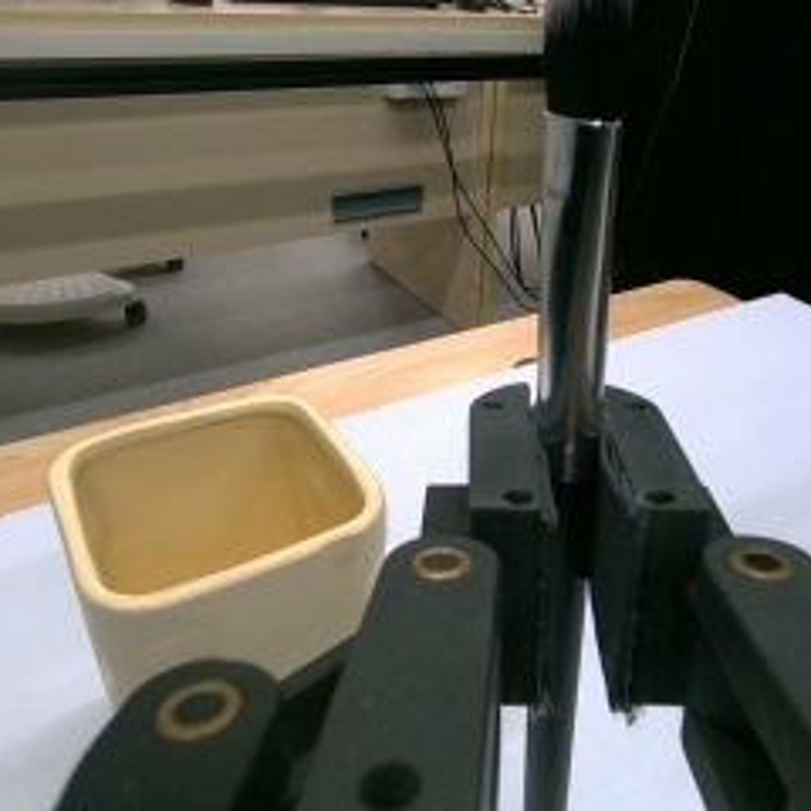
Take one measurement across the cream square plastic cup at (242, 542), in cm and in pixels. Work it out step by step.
Real size ≈ 7.8 cm
Endpoints: (75, 584), (383, 507)
Size in the image = √((383 - 75)² + (584 - 507)²) = 317 px
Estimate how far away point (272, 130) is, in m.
1.354
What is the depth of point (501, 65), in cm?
119.7
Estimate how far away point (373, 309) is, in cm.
197.2
